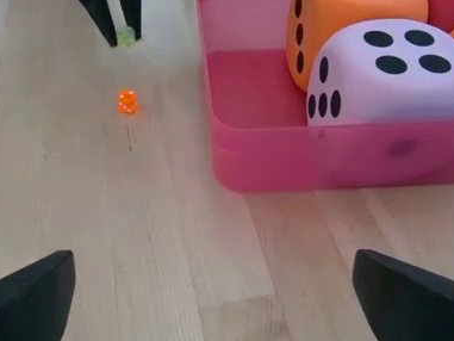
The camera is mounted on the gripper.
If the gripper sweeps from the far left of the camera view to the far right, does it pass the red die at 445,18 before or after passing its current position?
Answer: after
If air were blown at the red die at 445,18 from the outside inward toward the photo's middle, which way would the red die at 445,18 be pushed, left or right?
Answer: left
